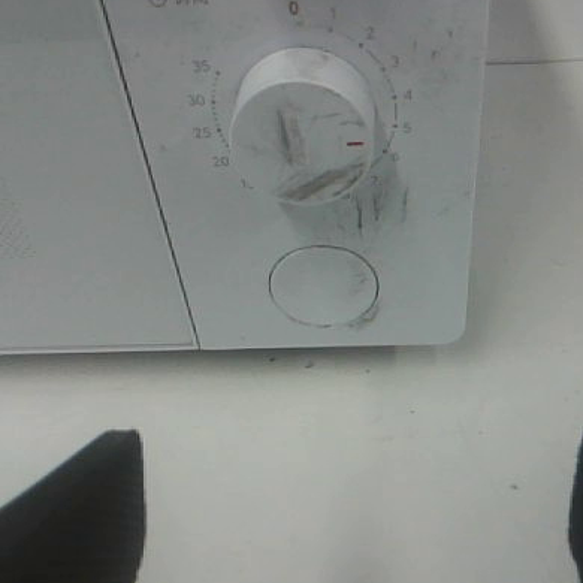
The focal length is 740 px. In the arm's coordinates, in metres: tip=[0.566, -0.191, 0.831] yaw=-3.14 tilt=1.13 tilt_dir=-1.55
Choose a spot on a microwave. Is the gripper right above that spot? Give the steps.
Microwave: pixel (144, 154)
Going straight down, the gripper lands: below the picture
Gap right in the picture: about -0.060 m
Gap up in the picture: about 0.113 m
Picture right, in the arm's axes = (cos(yaw), sin(yaw)) = (cos(-3.14), sin(-3.14)) = (-1.000, -0.002)
Picture up, in the arm's axes = (-sin(yaw), cos(yaw)) = (0.002, -1.000)
Move = gap right * picture right + gap up * picture up = -0.060 * (-1.000, -0.002) + 0.113 * (0.002, -1.000) = (0.060, -0.113) m
Goal = tip + move = (0.566, -0.191) + (0.060, -0.113) = (0.626, -0.304) m
Length of the move = sqrt(0.060^2 + (-0.113)^2) = 0.128 m
Lined up (within 0.02 m)? 0.128 >= 0.02, so no
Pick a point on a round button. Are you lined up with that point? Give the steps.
Round button: pixel (323, 287)
Going straight down, the gripper lands: below the picture
Gap right in the picture: about -0.011 m
Gap up in the picture: about 0.107 m
Picture right, in the arm's axes = (cos(yaw), sin(yaw)) = (cos(-3.14), sin(-3.14)) = (-1.000, -0.002)
Picture up, in the arm's axes = (-sin(yaw), cos(yaw)) = (0.002, -1.000)
Move = gap right * picture right + gap up * picture up = -0.011 * (-1.000, -0.002) + 0.107 * (0.002, -1.000) = (0.011, -0.107) m
Goal = tip + move = (0.566, -0.191) + (0.011, -0.107) = (0.577, -0.298) m
Length of the move = sqrt(0.011^2 + (-0.107)^2) = 0.108 m
Lined up (within 0.02 m)? 0.108 >= 0.02, so no
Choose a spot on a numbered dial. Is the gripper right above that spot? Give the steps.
Numbered dial: pixel (304, 120)
Going straight down, the gripper lands: below the picture
Gap right in the picture: about -0.012 m
Gap up in the picture: about 0.095 m
Picture right, in the arm's axes = (cos(yaw), sin(yaw)) = (cos(-3.14), sin(-3.14)) = (-1.000, -0.002)
Picture up, in the arm's axes = (-sin(yaw), cos(yaw)) = (0.002, -1.000)
Move = gap right * picture right + gap up * picture up = -0.012 * (-1.000, -0.002) + 0.095 * (0.002, -1.000) = (0.012, -0.095) m
Goal = tip + move = (0.566, -0.191) + (0.012, -0.095) = (0.578, -0.286) m
Length of the move = sqrt(0.012^2 + (-0.095)^2) = 0.096 m
Lined up (within 0.02 m)? 0.096 >= 0.02, so no
